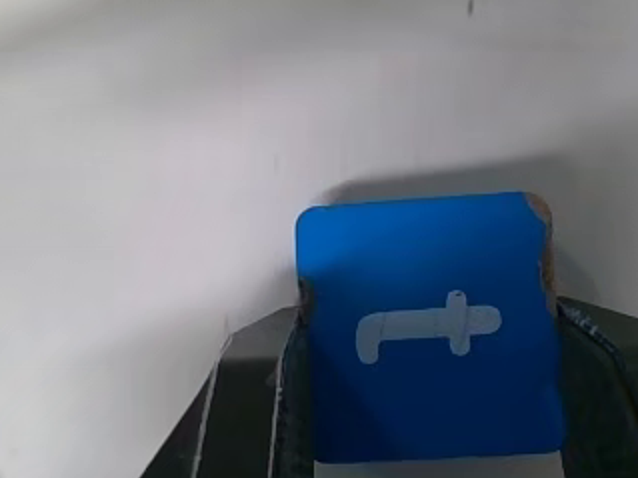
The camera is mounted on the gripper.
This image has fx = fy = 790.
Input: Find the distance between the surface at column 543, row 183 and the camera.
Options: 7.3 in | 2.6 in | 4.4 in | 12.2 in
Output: 4.4 in
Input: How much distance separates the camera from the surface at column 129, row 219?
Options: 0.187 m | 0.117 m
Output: 0.117 m
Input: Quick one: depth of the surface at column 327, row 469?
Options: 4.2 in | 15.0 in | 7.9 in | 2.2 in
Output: 4.2 in
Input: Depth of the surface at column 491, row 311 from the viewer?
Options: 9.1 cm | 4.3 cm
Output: 9.1 cm
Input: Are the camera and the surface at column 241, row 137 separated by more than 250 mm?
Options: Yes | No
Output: No
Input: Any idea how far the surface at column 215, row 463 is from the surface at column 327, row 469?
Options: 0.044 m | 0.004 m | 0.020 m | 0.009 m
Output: 0.044 m
